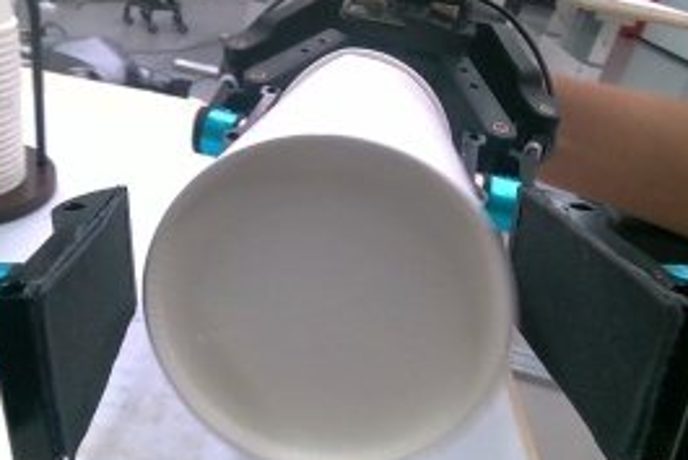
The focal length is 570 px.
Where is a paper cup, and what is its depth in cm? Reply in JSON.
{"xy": [328, 294], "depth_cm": 8.5}
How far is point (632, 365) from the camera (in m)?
0.074
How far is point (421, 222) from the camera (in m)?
0.081
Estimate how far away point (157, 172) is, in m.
0.432
